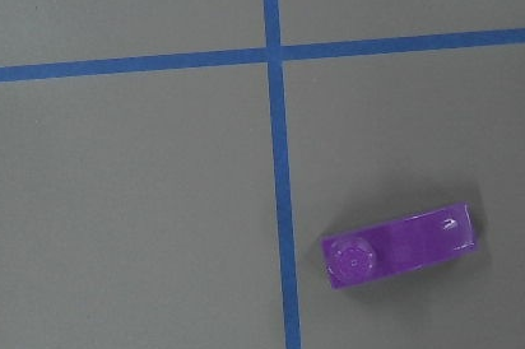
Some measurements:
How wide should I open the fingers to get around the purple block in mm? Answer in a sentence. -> The estimated width of the purple block is 29 millimeters.
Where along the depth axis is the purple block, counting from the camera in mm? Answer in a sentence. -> From the viewpoint of this photo, the purple block is 346 millimeters away.
